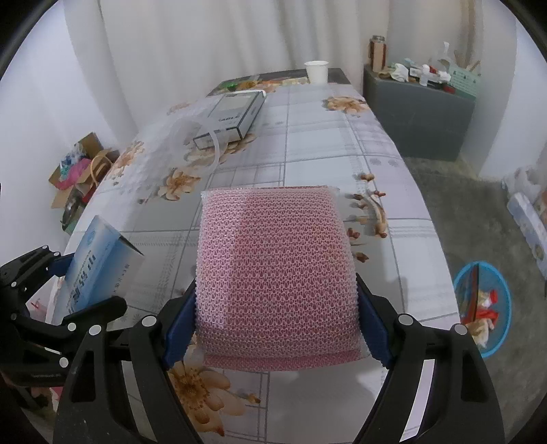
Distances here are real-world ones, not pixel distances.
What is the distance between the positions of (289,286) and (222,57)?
1058mm

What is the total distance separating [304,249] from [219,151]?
230 mm

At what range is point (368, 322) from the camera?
7.4cm

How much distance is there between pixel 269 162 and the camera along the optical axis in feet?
0.830

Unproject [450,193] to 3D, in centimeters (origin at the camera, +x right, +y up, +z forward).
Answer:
(79.9, 14.9, 72.3)

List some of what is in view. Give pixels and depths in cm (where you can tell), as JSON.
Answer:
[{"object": "white paper cup", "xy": [317, 71], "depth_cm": 48.3}, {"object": "cluttered grey cabinet", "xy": [420, 113], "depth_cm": 67.3}, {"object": "blue trash basket", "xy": [485, 311]}, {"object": "clear plastic bag", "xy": [178, 143]}, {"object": "pink foam-net sleeve", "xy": [273, 269]}, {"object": "box", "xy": [99, 263], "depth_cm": 9.7}]

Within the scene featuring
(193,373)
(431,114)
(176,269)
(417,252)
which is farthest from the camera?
(431,114)

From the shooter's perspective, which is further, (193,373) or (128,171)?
(128,171)

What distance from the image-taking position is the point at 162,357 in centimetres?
5.5

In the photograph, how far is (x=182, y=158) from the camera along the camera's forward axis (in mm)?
306

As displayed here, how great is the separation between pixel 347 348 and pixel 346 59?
3.361ft

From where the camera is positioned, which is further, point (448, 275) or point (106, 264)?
point (448, 275)

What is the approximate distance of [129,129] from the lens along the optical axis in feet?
3.311

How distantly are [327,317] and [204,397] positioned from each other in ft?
0.405

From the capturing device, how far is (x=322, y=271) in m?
0.086

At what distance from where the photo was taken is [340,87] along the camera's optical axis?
0.395m

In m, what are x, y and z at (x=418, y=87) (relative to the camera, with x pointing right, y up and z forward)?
(0.581, 0.567, 0.581)

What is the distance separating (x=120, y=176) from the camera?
33.1 centimetres
